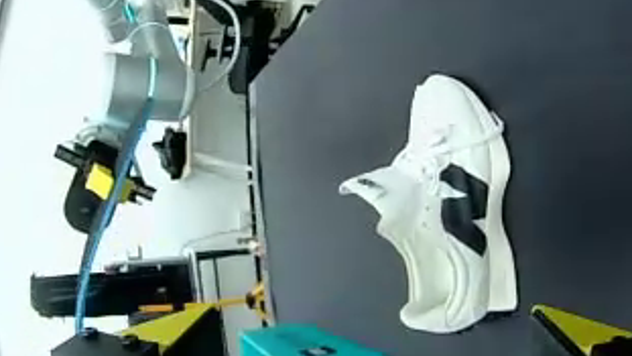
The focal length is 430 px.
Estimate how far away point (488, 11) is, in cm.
47.7
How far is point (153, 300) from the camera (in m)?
2.33
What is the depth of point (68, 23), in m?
2.83
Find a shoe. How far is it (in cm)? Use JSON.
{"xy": [437, 200], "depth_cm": 43.0}
